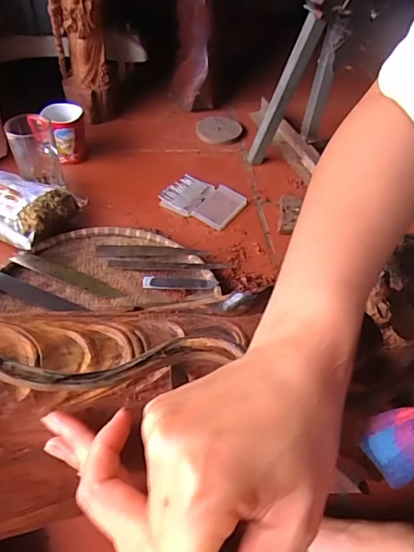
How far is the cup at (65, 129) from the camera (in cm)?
88.4
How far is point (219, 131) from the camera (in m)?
0.984
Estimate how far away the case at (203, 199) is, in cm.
81.6
